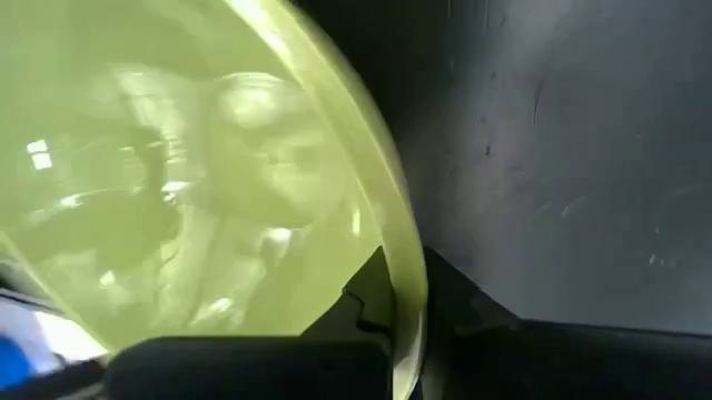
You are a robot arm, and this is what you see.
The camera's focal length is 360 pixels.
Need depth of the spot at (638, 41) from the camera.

It's 11.5 cm away.

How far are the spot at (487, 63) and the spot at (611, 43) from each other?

Roughly 3.8 cm in a straight line.

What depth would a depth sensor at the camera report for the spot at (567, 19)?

Somewhere near 11.7 cm.

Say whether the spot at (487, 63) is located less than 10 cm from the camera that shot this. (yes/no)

No.

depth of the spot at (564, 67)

I'd say 12.2 cm.

